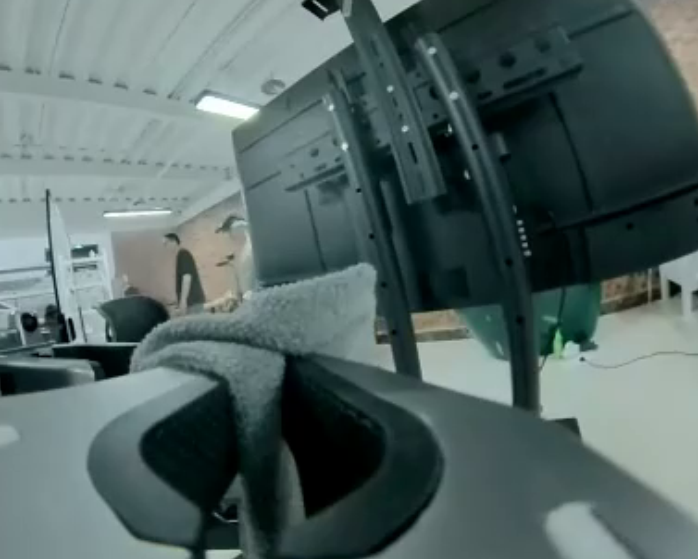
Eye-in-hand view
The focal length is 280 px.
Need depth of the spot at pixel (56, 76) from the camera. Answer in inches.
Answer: ~37.2 in
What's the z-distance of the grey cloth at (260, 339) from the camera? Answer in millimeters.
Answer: ~100 mm
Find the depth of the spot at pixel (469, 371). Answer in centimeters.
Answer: ~230.5 cm
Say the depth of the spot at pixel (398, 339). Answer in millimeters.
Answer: ~537 mm
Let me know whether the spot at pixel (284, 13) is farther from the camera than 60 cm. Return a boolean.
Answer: true
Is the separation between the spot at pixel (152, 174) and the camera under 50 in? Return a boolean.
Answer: false
